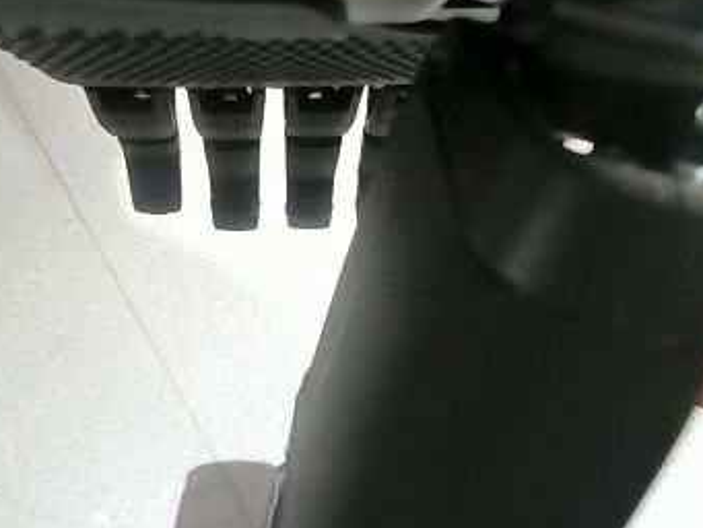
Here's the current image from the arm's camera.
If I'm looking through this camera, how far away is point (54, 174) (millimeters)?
~800mm
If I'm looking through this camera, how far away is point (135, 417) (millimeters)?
~650mm
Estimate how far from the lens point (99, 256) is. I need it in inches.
~29.2in
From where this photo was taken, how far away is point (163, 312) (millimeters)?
~712mm
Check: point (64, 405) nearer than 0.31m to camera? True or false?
false
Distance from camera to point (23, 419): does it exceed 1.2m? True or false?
false
